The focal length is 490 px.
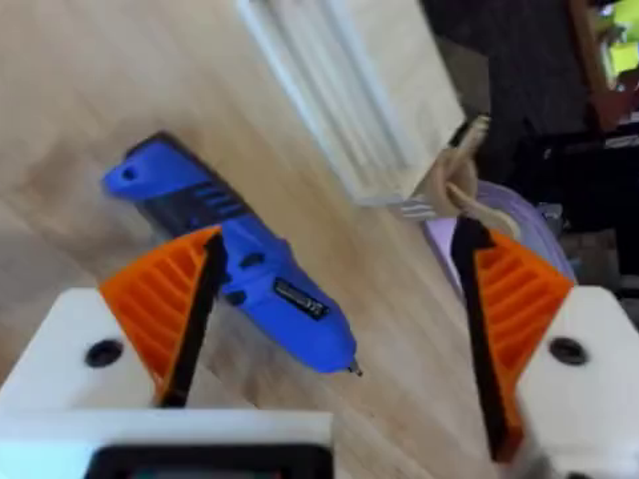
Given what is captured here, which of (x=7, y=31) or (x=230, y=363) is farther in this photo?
(x=230, y=363)

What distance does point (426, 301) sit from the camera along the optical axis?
1.573 feet

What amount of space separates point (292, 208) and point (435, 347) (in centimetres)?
22.7

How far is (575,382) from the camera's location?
106 millimetres

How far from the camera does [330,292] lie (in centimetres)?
38.7

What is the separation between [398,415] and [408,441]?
0.091 ft

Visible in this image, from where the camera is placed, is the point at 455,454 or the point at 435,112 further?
the point at 455,454

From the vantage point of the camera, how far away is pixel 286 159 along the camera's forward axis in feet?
1.179

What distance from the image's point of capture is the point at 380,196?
38.7 cm

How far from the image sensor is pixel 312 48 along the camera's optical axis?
0.338 m

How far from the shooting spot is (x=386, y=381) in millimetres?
430

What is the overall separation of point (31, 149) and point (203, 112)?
4.06 inches

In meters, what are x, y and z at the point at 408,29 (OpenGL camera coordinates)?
(0.069, 0.165, -0.379)

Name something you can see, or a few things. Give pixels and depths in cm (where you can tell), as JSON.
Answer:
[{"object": "light wooden bench", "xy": [12, 108], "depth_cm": 23.5}, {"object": "blue pen-shaped screwdriver", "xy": [230, 278]}]

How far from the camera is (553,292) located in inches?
5.35

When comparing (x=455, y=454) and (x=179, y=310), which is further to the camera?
(x=455, y=454)

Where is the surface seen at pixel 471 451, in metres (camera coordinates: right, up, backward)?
(0.162, -0.226, -0.521)

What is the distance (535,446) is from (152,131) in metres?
0.258
